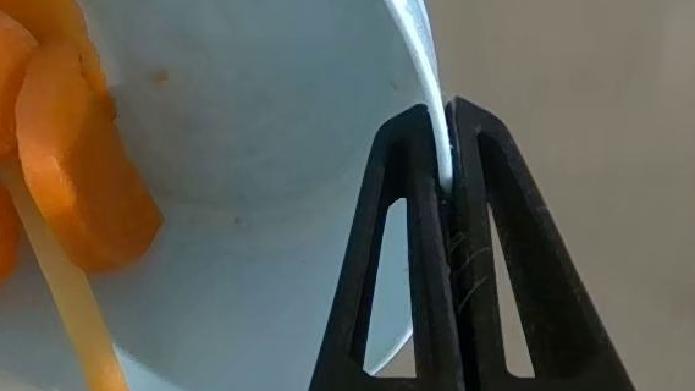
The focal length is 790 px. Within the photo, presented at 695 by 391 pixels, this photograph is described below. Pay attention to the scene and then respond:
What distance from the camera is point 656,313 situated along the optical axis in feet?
1.522

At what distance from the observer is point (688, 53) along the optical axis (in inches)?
21.51

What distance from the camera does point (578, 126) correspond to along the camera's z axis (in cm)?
54.2

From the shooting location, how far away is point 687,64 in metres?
0.545

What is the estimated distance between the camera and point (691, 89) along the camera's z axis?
0.532 metres

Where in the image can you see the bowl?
(227, 0)

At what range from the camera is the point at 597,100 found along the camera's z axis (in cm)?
54.6
